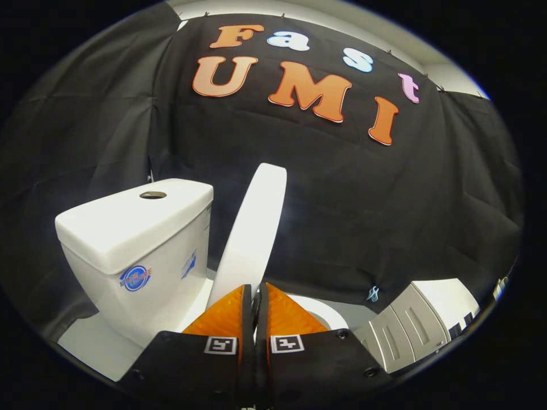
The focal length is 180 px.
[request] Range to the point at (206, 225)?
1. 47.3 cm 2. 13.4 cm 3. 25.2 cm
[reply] 1
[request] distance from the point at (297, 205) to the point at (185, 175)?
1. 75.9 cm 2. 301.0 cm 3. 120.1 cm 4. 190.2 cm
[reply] 1
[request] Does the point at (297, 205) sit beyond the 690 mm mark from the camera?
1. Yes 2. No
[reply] 1
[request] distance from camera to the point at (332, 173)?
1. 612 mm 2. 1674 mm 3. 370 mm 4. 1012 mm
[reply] 4
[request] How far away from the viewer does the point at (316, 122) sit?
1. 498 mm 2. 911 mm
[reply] 2
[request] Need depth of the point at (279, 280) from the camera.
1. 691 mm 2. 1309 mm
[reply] 2
